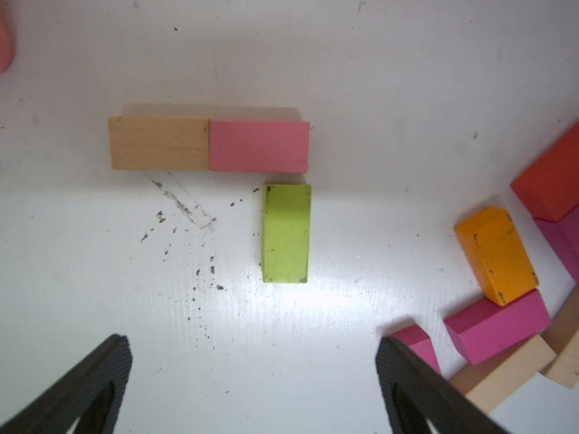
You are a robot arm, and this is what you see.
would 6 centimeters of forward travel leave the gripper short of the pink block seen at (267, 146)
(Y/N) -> Y.
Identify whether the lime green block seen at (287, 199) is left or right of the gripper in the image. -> right
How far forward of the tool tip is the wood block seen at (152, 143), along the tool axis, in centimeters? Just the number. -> 8.8
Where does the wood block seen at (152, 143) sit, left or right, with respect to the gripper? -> left
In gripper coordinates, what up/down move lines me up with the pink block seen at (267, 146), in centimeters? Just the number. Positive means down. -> -4.8
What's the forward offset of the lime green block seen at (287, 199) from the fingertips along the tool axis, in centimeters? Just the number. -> 7.9
